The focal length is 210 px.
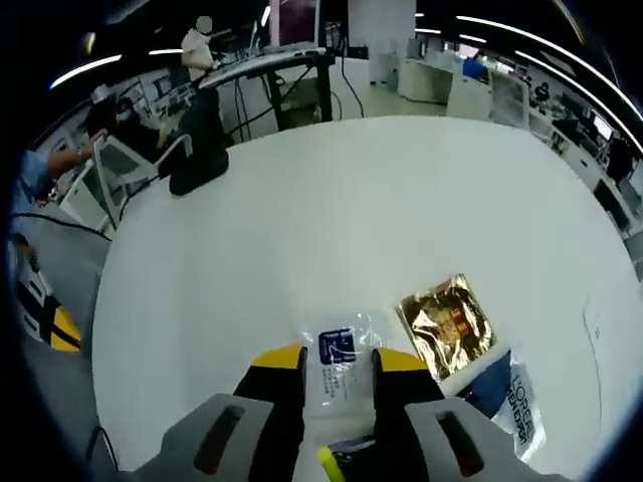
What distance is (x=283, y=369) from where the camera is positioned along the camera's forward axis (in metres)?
0.080

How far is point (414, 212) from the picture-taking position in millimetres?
184

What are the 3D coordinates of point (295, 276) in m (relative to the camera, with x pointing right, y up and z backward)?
(-0.029, -0.018, -0.152)

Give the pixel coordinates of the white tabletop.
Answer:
[332, 221]

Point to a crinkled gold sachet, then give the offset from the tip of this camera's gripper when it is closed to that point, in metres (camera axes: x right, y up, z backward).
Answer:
[448, 321], offset (0.066, 0.007, 0.002)

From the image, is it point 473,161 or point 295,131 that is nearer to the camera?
point 473,161

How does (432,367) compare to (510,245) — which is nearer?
(432,367)

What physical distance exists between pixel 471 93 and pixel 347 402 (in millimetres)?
2624

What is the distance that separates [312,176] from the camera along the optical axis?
21.9cm

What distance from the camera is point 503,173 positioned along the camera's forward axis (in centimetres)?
23.3

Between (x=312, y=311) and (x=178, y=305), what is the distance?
0.383ft

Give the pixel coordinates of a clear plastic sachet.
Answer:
(337, 367)

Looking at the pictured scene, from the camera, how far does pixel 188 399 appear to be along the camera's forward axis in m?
0.097

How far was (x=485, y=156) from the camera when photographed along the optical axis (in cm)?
25.8

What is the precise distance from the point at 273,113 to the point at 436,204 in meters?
1.559

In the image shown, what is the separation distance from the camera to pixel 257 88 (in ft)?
3.528

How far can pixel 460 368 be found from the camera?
0.352 ft

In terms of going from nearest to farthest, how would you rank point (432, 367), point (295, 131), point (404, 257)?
point (432, 367), point (404, 257), point (295, 131)

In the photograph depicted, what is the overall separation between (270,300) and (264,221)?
3.05 inches

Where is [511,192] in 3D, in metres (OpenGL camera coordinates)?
(0.240, 0.082, -0.207)
